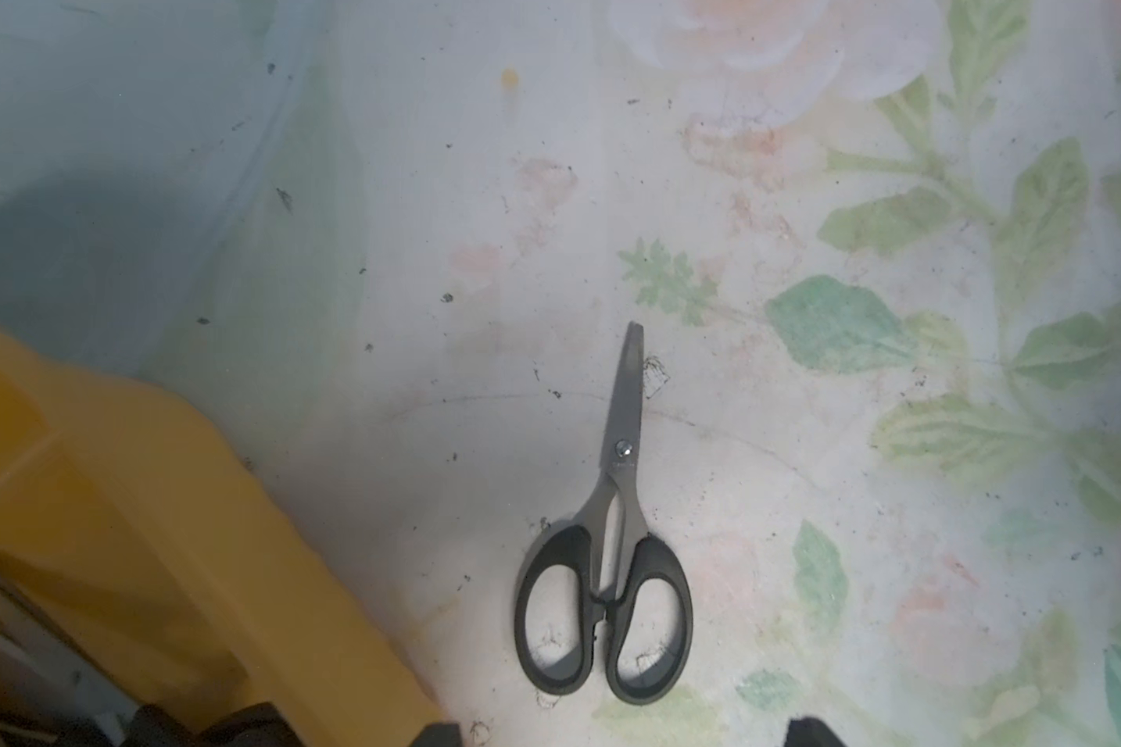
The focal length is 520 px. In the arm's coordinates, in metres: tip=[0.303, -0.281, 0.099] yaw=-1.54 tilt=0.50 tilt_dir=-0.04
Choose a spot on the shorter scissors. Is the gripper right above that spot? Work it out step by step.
Shorter scissors: pixel (646, 561)
Where the gripper would land: (612, 598)
Gap right in the picture ~ 0.011 m
Gap up in the picture ~ 0.012 m
Picture right, in the arm's axes = (cos(yaw), sin(yaw)) = (cos(-1.54), sin(-1.54)) = (0.031, -1.000)
Picture up, in the arm's axes = (-sin(yaw), cos(yaw)) = (1.000, 0.031)
Move = gap right * picture right + gap up * picture up = 0.011 * (0.031, -1.000) + 0.012 * (1.000, 0.031) = (0.012, -0.011) m
New position = tip + move = (0.303, -0.281) + (0.012, -0.011) = (0.315, -0.292) m
Distance to move = sqrt(0.012**2 + (-0.011)**2) = 0.016 m
Lined up (within 0.02 m)? 0.016 < 0.02, so yes
